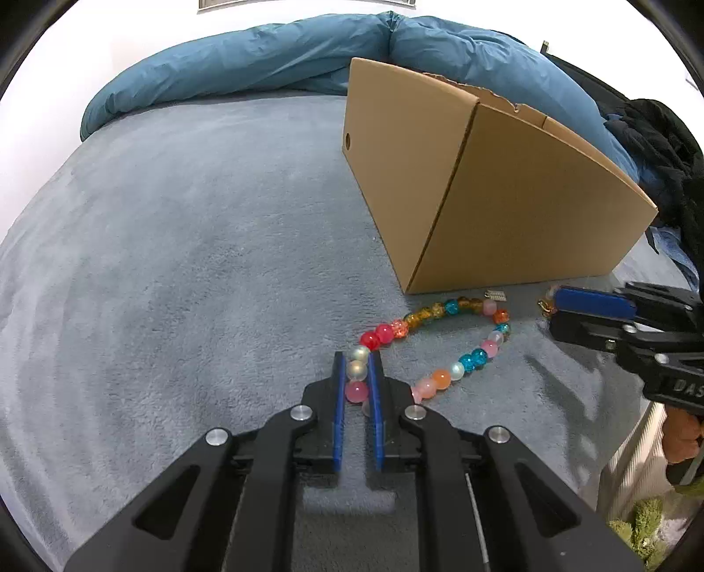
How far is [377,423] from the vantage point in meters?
0.075

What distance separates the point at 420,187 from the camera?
121mm

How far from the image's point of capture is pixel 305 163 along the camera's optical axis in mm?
254

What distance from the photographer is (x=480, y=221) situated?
0.384 ft

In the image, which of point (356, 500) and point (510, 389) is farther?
point (510, 389)

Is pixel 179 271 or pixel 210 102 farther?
pixel 210 102

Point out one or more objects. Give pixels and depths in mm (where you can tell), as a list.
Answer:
- cardboard box (484, 198): 106 mm
- blue duvet (264, 57)

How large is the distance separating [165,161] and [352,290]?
294mm

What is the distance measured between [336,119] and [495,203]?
36.8 centimetres

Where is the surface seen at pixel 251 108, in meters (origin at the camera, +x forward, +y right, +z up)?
(0.398, -0.193, 0.357)

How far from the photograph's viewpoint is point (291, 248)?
6.79 inches

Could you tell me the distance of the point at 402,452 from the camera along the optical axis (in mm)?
63

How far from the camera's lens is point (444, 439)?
0.205 feet

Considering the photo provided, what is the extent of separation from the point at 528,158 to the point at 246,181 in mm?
225

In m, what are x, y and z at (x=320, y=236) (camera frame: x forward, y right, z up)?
(0.183, -0.022, 0.041)

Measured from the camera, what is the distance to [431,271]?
0.144 meters

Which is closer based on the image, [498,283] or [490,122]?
[490,122]

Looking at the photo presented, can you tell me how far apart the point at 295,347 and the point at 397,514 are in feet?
0.302
